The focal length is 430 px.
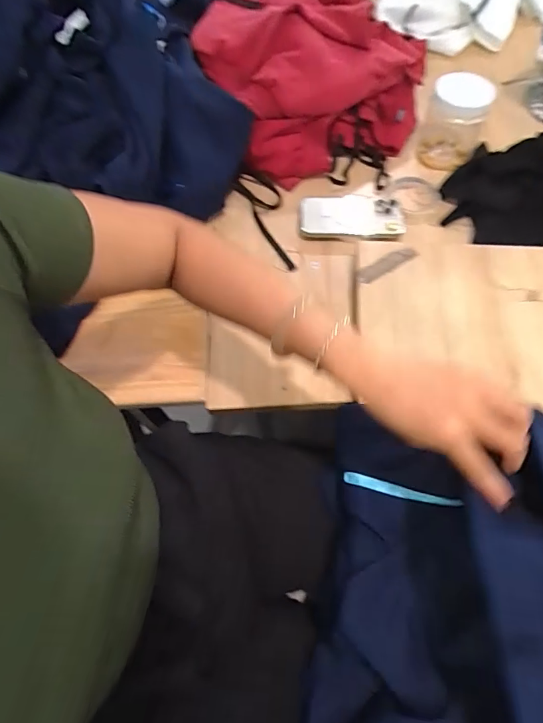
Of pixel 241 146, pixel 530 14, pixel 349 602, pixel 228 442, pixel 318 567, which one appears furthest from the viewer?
pixel 530 14

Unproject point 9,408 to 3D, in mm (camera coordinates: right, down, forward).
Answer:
(-138, 24, 238)

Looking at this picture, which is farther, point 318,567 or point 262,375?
point 262,375

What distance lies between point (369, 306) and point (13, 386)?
450 millimetres

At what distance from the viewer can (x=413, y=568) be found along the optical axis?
43.3cm

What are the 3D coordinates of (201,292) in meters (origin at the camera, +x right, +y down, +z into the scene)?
(-0.063, -0.064, 0.393)

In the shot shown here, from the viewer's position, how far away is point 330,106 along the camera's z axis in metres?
0.678

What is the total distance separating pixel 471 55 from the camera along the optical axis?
88.4 cm

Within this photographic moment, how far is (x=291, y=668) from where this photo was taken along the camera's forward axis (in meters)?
0.461

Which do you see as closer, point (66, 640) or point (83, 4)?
point (66, 640)

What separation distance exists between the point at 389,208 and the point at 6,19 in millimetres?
621

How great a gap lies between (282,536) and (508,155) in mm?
680

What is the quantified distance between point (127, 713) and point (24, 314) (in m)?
0.344

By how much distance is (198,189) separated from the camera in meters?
0.654

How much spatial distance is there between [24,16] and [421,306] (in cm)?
70.9

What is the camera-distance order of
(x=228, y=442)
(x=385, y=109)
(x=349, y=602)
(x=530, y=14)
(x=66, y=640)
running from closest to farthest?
(x=66, y=640) < (x=349, y=602) < (x=228, y=442) < (x=385, y=109) < (x=530, y=14)

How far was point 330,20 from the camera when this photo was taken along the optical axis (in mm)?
664

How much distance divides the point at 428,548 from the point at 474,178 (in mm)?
588

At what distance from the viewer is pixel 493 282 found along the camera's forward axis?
58.6cm

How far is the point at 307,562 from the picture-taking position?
0.521 meters

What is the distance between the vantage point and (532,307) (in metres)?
0.566

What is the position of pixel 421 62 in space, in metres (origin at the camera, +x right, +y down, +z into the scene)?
(0.263, -0.523, 0.715)

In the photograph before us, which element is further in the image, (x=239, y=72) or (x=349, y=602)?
(x=239, y=72)
